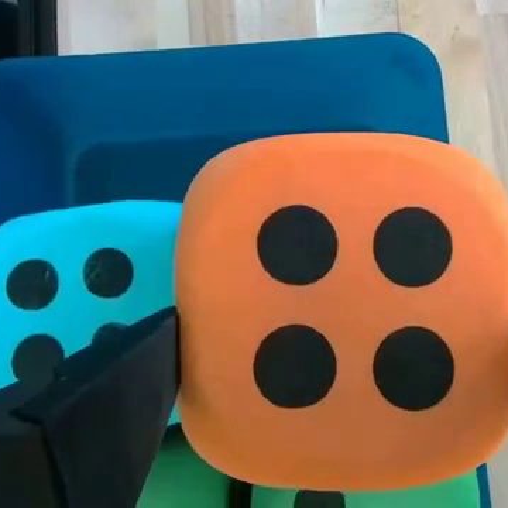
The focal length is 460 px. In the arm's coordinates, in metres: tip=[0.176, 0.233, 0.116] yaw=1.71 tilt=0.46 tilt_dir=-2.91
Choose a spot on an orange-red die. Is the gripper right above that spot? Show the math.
Orange-red die: at (349, 311)
Spot straight below the gripper: (358, 329)
Gap right in the image ~ -0.002 m
Gap up in the image ~ 0.004 m
Image right, in the arm's axes = (cos(yaw), sin(yaw)) = (cos(1.71), sin(1.71)) = (-0.139, 0.990)
Image up, in the arm's axes = (-sin(yaw), cos(yaw)) = (-0.990, -0.139)
Move = gap right * image right + gap up * image up = -0.002 * (-0.139, 0.990) + 0.004 * (-0.990, -0.139) = (-0.004, -0.003) m
Target = tip + move = (0.176, 0.233) + (-0.004, -0.003) = (0.172, 0.230) m
Length of the move = sqrt((-0.004)**2 + (-0.003)**2) = 0.005 m
Lined up (within 0.02 m)? 0.005 < 0.02, so yes
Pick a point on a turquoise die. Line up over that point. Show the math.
Turquoise die: at (55, 289)
Spot straight below the gripper: (358, 329)
Gap right in the image ~ -0.098 m
Gap up in the image ~ 0.009 m
Image right, in the arm's axes = (cos(yaw), sin(yaw)) = (cos(1.71), sin(1.71)) = (-0.139, 0.990)
Image up, in the arm's axes = (-sin(yaw), cos(yaw)) = (-0.990, -0.139)
Move = gap right * image right + gap up * image up = -0.098 * (-0.139, 0.990) + 0.009 * (-0.990, -0.139) = (0.005, -0.098) m
Target = tip + move = (0.176, 0.233) + (0.005, -0.098) = (0.181, 0.135) m
Length of the move = sqrt(0.005**2 + (-0.098)**2) = 0.098 m
Already lined up (within 0.02 m)? 0.098 >= 0.02, so no
